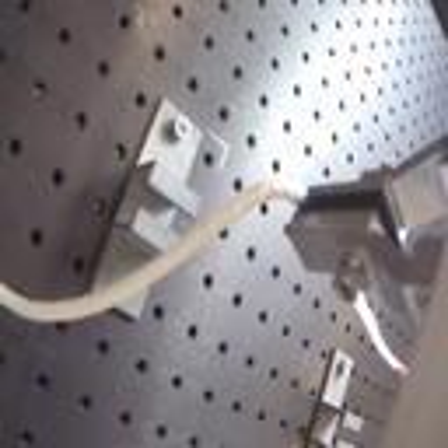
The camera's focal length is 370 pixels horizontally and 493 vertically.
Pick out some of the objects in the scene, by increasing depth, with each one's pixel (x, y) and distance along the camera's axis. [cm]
1. gray metal bracket: [155, 190], 16.0 cm
2. gray metal bracket: [337, 372], 26.9 cm

